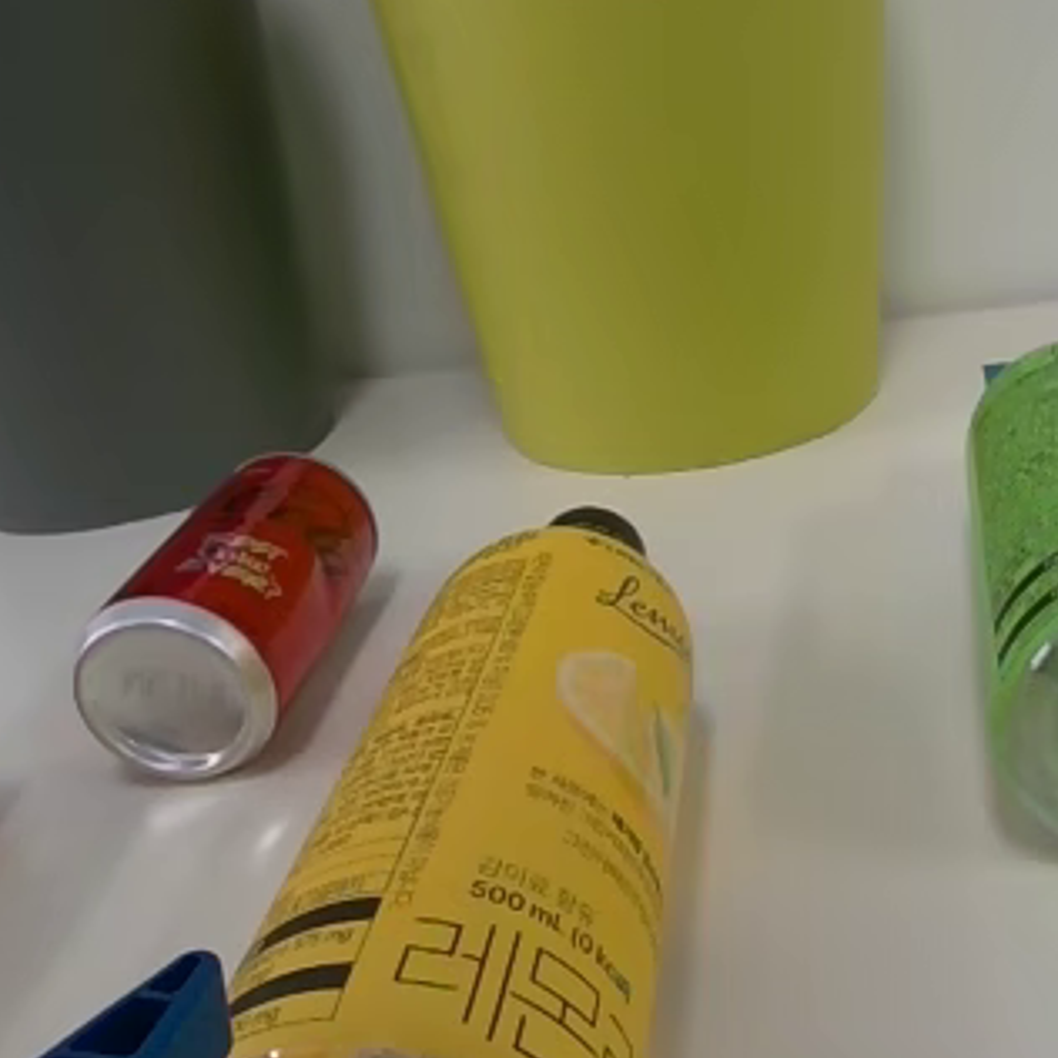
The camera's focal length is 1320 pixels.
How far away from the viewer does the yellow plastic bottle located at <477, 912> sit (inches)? It's roughly 7.3 inches from the lens.
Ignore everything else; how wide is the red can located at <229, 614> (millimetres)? Just about 51 millimetres.
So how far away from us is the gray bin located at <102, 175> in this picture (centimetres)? The depth is 46.3 centimetres.
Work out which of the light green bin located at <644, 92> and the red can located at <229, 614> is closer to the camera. Going with the red can.
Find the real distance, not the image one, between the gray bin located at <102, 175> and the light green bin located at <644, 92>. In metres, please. It comes to 0.199 metres.
